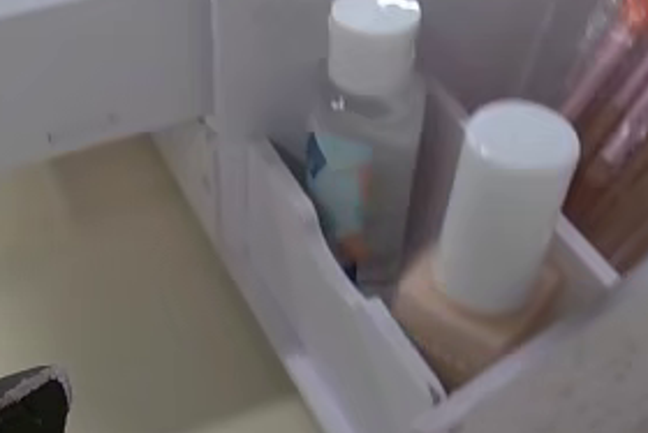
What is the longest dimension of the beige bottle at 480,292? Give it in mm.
70 millimeters
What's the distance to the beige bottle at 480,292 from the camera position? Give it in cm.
20.9 centimeters
